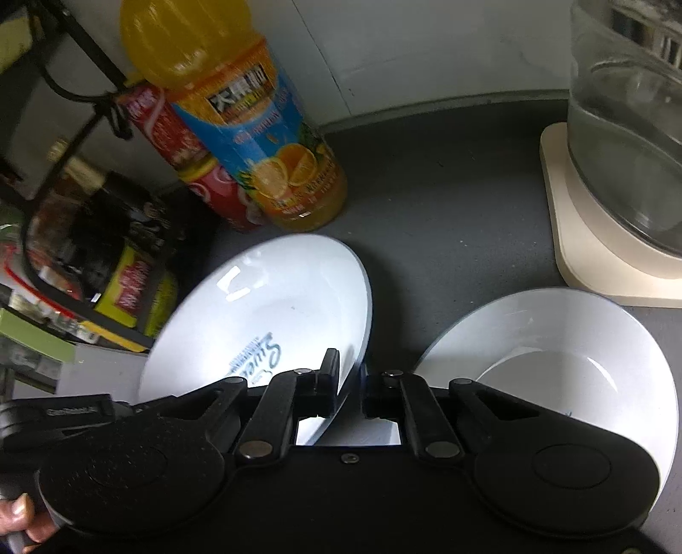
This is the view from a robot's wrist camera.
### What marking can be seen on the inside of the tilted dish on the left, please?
Blue lettering

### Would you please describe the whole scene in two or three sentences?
A black two-jawed gripper reaches over a dark grey counter, close to two white dishes, one tilted on the left and one on the right. Behind them are a bottle of orange drink, some red packaging and a black rack holding assorted bottles and packages. A clear container stands on a pale base at the upper right, and part of a hand shows at the lower left.

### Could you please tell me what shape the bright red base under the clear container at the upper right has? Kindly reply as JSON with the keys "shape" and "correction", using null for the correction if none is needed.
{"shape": "flat with rounded corners", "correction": "The base is pale beige, not bright red."}

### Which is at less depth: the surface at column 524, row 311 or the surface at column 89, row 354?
The surface at column 524, row 311.

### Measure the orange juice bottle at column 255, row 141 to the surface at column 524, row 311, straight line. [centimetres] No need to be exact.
20 centimetres.

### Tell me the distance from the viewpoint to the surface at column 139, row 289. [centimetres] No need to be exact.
23 centimetres.

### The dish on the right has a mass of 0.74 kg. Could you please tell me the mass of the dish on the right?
0.74 kg

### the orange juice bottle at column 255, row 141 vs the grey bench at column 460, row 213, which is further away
The grey bench.

